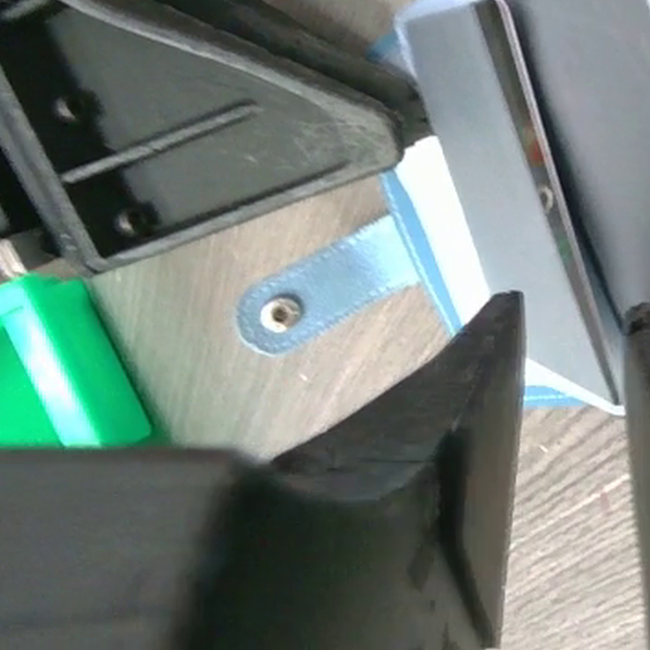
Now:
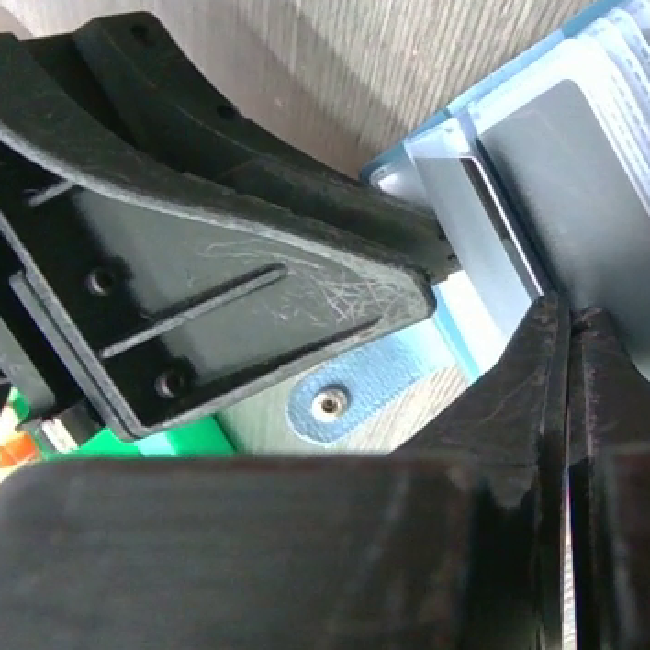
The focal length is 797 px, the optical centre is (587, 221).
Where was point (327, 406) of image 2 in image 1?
[278, 315]
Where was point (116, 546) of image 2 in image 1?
on the gripper
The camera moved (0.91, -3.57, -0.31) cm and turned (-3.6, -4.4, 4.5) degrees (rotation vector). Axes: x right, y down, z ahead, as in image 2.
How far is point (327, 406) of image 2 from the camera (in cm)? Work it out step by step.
In image 1: (278, 315)
Lens distortion: small
Corrected for the turn = (278, 315) rotated by (3.6, 4.4, -4.5) degrees = (354, 284)
Shift in y = 284 - 406 = -122 px
Pixels from centre = 284 - 221 = 63 px
Depth = (focal length * move down - pixels from centre * move ahead) / shift = (797 * (-3.57) - 63 * (-0.31)) / (-122) = (-2845.29 - (-19.53)) / (-122) = -2825.76 / (-122) = 23.2 cm
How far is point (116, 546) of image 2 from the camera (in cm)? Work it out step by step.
In image 1: it moves with the camera, so can't triangulate
Depth by eye ≈ 3.1 cm
